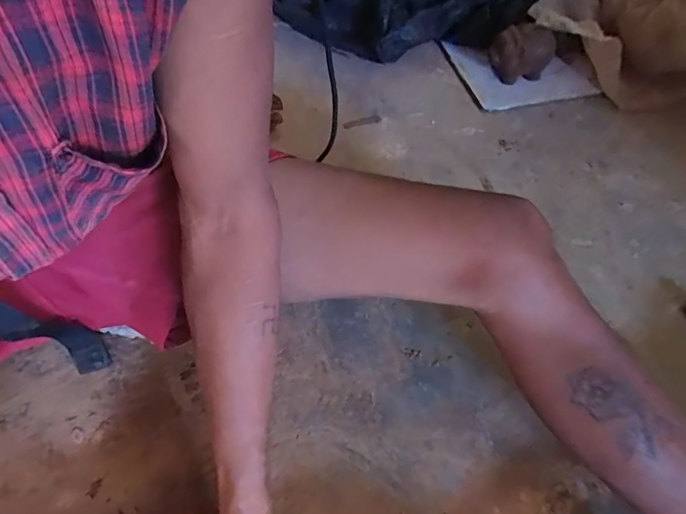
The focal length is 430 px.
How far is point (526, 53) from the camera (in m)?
0.704
